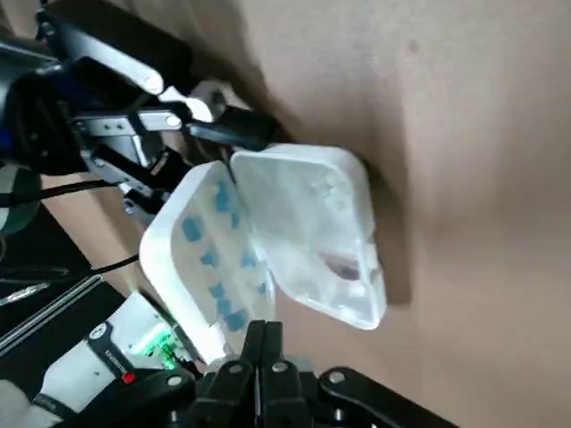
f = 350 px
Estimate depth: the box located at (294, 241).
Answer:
191 mm
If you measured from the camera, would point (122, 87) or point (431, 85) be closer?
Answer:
Point (431, 85)
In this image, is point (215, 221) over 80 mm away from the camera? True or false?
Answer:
True
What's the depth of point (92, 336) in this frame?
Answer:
726 mm
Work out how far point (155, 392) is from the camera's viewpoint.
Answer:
97 mm
